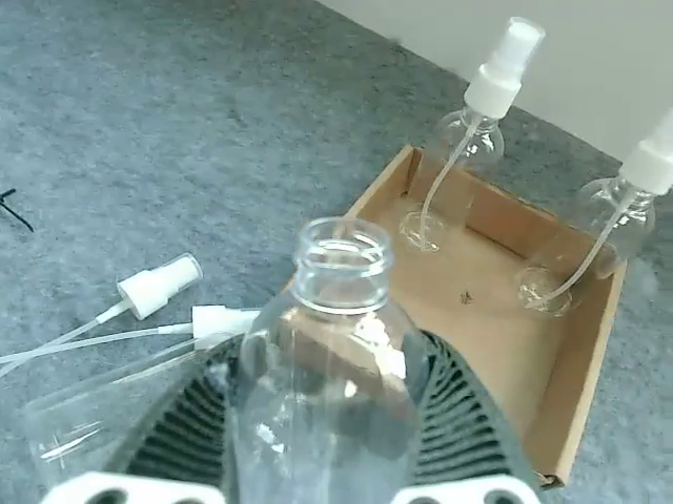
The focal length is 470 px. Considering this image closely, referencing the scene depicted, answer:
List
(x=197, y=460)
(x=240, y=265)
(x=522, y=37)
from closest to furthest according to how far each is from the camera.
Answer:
(x=197, y=460) → (x=522, y=37) → (x=240, y=265)

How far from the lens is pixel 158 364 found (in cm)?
24.9

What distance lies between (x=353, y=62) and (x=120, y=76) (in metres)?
0.198

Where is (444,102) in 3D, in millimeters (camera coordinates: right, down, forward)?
(85, -134, 423)

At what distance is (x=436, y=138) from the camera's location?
26.6 cm

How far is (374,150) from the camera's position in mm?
372

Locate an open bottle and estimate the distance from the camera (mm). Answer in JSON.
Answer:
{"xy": [337, 314], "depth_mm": 102}

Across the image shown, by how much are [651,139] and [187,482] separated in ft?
0.767

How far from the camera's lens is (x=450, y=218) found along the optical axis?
29.4 centimetres

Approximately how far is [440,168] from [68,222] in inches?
8.88

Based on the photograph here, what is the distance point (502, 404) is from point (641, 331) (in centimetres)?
12.1

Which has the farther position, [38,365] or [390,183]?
[390,183]

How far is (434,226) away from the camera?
0.997 ft

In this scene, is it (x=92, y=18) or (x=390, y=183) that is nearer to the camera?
(x=390, y=183)

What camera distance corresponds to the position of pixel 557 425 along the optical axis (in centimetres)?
23.0

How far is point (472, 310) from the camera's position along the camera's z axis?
0.979ft

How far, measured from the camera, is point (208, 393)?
0.314 feet

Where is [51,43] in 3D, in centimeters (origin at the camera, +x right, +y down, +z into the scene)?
(-24.1, -17.0, 38.4)
